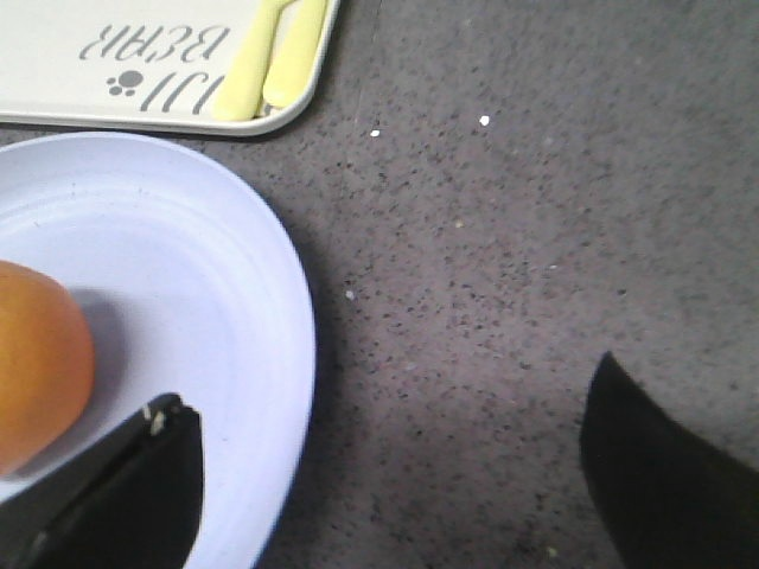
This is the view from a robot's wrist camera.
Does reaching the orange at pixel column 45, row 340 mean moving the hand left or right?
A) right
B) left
B
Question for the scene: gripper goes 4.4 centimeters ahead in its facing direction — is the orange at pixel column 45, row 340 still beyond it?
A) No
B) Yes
B
